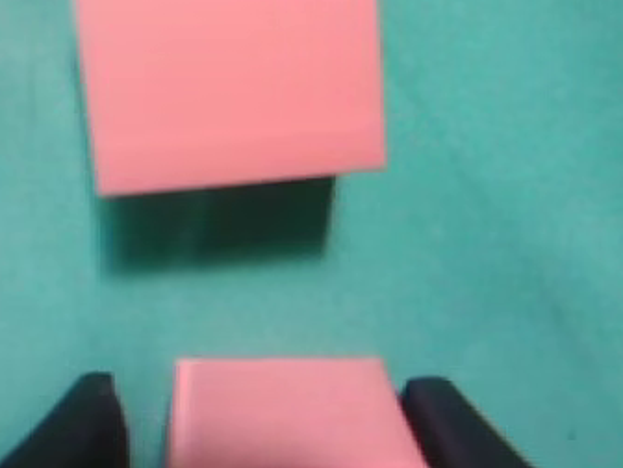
**Question:** Roughly how far is the point at (x=217, y=73) from the point at (x=566, y=77) in the actual scene? Reply in plain English.
**Answer:** Measured point to point, the point at (x=217, y=73) and the point at (x=566, y=77) are 0.056 m apart.

**Question:** need distance the point at (x=164, y=149) to the point at (x=91, y=262)
Reply in plain English.
**Answer:** The vector from the point at (x=164, y=149) to the point at (x=91, y=262) has a length of 0.037 m.

**Question:** Which is closest to the camera between the point at (x=164, y=149) and the point at (x=494, y=25)? Reply in plain English.
**Answer:** Between the point at (x=494, y=25) and the point at (x=164, y=149), the nearer to the camera turns out to be the point at (x=164, y=149).

